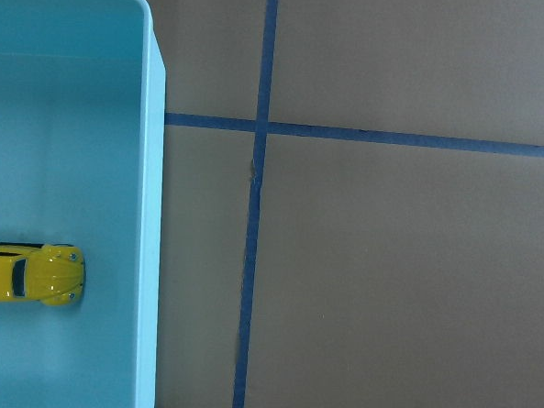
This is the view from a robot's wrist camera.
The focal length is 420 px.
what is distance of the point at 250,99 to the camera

0.366 metres.

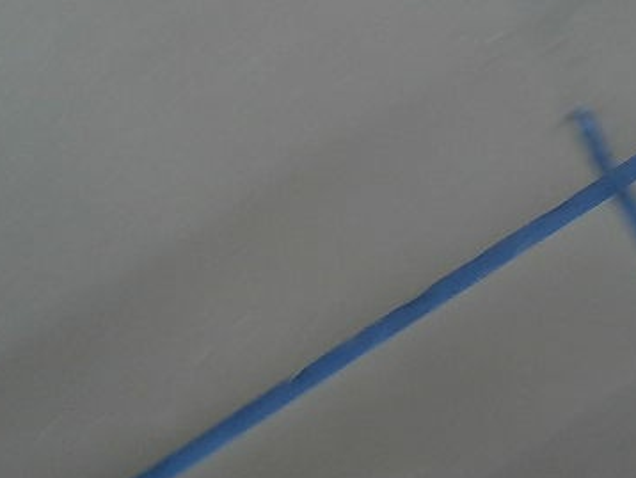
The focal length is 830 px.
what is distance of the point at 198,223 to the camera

0.377 metres.

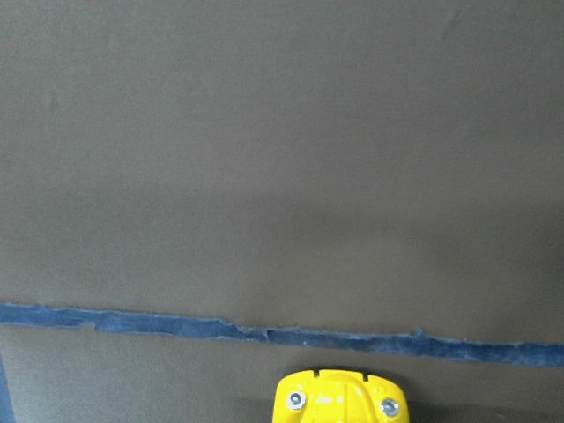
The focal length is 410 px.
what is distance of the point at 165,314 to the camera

0.154 metres.

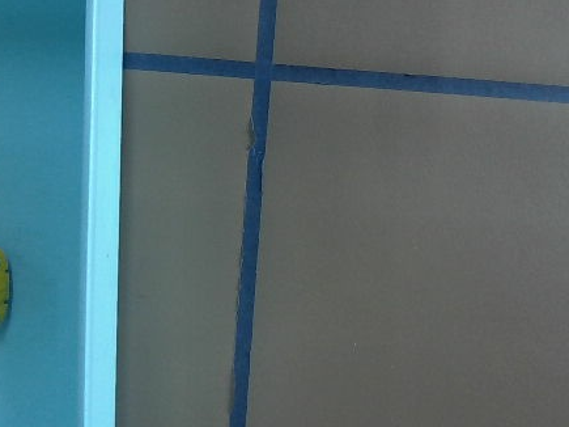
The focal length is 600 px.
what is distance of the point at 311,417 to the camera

0.374 metres.

